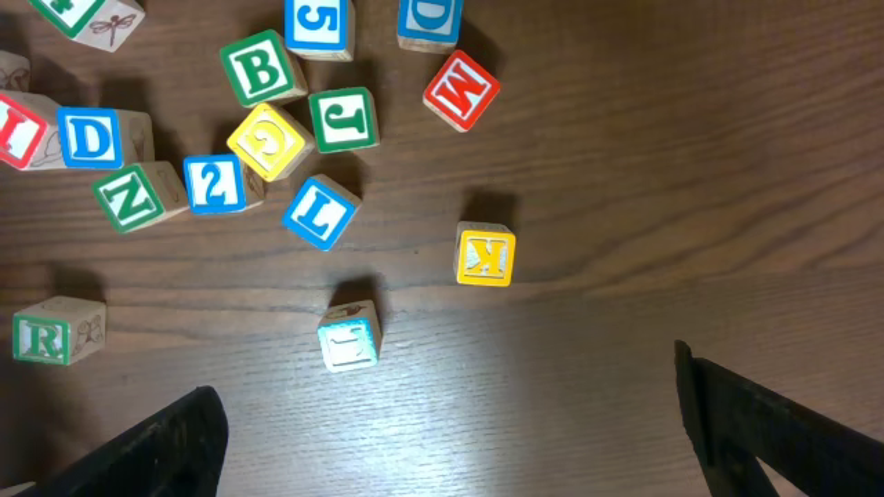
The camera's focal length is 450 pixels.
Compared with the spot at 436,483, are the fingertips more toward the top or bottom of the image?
top

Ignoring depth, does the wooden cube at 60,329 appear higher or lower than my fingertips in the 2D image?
higher

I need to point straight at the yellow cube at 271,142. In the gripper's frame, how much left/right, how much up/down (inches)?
left 3.4 inches; up 0.9 inches

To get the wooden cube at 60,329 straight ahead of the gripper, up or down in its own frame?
down

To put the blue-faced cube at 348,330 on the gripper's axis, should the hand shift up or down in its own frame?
down

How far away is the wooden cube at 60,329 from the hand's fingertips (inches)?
10.3 inches

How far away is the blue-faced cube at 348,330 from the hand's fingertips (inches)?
6.6 inches

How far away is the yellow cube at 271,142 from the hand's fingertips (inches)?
7.2 inches

